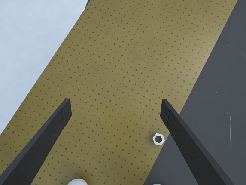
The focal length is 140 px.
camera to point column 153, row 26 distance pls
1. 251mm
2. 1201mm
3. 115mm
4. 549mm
1.
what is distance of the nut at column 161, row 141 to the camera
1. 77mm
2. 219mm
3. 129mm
2.
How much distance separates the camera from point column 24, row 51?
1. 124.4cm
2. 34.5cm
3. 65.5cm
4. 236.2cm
1.
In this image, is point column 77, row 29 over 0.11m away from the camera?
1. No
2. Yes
2.
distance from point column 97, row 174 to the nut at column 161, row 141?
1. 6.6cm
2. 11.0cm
2.
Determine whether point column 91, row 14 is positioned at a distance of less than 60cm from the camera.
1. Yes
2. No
1.
